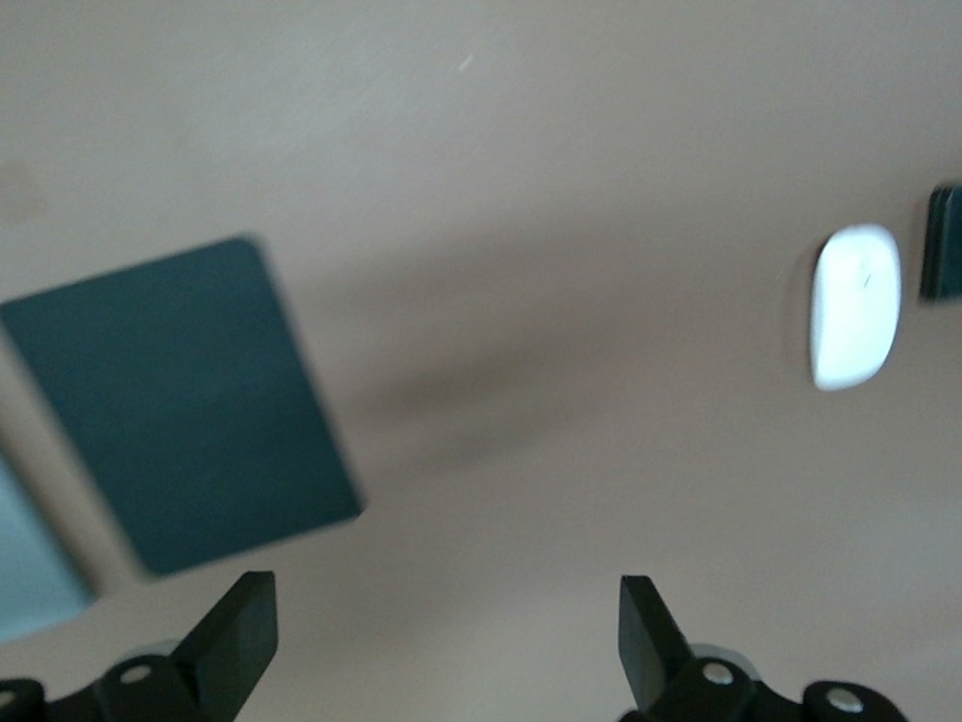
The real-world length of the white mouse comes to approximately 119 mm.
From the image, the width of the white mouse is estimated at 61 mm.
